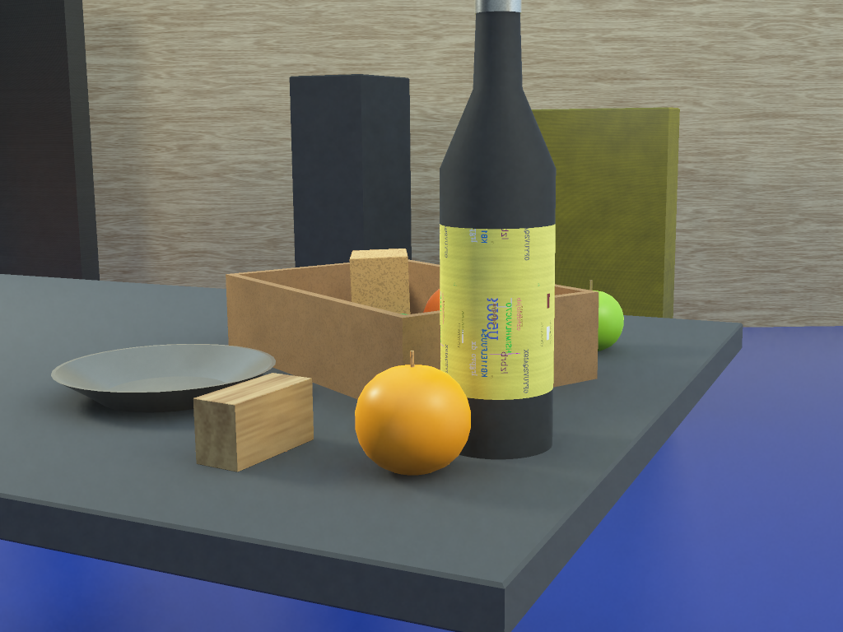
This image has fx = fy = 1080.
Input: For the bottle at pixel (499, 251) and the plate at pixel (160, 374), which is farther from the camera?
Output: the plate
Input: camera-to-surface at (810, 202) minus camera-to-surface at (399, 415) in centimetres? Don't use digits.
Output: three hundred seventy-six centimetres
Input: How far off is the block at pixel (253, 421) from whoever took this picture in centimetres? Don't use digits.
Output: sixty-nine centimetres
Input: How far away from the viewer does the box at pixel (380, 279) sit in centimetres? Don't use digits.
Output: ninety-two centimetres
